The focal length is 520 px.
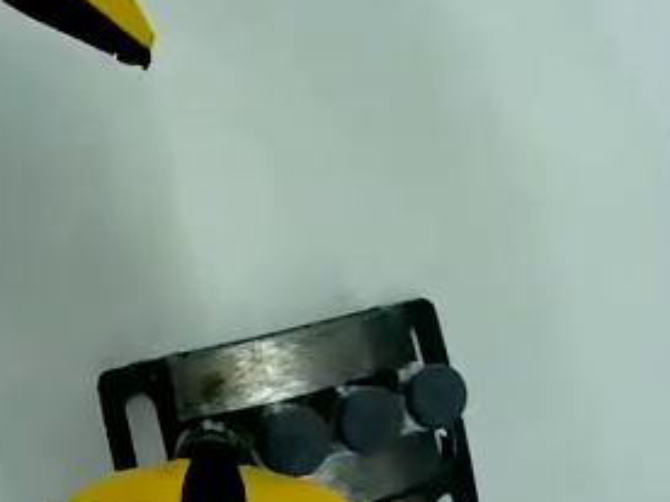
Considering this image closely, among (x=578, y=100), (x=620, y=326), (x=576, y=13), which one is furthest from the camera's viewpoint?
(x=576, y=13)

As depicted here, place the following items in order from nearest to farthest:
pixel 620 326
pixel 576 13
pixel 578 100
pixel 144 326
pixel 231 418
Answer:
pixel 231 418 < pixel 144 326 < pixel 620 326 < pixel 578 100 < pixel 576 13

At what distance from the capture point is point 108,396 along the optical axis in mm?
175

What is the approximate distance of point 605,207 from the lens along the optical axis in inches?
10.46

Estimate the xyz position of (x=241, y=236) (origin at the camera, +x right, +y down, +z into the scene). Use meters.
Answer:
(-0.038, -0.006, 0.209)

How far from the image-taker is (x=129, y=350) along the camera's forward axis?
0.186 m

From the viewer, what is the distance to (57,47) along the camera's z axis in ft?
0.689

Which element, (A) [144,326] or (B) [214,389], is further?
(A) [144,326]

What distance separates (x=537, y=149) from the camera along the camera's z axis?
26.2 cm

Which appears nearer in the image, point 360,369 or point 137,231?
point 360,369

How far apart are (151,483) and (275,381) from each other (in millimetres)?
68

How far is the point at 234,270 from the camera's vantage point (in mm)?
204

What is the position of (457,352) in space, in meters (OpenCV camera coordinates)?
(0.055, 0.044, 0.220)

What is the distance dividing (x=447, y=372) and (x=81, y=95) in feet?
0.631

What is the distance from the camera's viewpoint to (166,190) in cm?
20.6

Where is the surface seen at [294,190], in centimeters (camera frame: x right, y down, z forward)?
(-1.7, -2.6, 22.0)

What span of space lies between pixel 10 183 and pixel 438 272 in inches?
7.59

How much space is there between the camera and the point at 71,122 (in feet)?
0.664

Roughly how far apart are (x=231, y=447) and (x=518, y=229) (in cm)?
17.7

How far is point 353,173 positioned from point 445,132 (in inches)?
2.23

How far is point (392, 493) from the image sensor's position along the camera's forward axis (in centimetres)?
15.5

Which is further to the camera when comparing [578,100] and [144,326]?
[578,100]

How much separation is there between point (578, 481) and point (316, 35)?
26.1 cm
